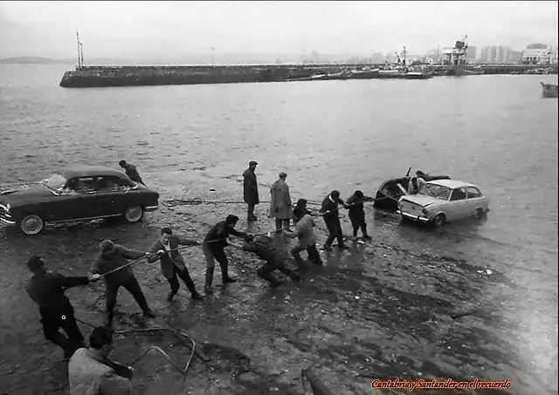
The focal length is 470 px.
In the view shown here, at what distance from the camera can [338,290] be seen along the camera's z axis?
924 cm

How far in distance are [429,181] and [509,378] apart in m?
10.00

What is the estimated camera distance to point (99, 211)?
12125 millimetres

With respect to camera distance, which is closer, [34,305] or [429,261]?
[34,305]

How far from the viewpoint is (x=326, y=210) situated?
1114cm

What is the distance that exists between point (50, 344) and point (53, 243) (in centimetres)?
466

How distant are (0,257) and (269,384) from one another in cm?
713

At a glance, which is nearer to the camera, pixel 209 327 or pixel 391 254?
pixel 209 327

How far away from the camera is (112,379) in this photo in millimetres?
4617

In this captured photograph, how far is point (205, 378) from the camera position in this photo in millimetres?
6379

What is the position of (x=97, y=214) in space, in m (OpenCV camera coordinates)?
(-4.69, 0.45, 12.12)

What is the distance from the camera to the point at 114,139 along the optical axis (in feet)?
107

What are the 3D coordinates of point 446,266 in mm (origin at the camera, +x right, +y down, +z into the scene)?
(3783, 1561, 10656)

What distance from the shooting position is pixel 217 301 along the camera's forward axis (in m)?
8.67

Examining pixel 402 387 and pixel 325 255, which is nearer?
pixel 402 387

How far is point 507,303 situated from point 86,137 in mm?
30729

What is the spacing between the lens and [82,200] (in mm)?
11734

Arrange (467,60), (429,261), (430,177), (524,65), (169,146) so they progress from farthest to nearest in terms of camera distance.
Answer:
1. (169,146)
2. (430,177)
3. (429,261)
4. (467,60)
5. (524,65)

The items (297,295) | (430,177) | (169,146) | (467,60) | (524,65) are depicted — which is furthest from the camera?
(169,146)

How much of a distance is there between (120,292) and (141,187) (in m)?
4.70

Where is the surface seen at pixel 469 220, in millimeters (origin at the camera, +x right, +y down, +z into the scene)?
(5695, 681, 14125)

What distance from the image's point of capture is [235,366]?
6684 mm

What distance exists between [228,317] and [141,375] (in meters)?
2.01
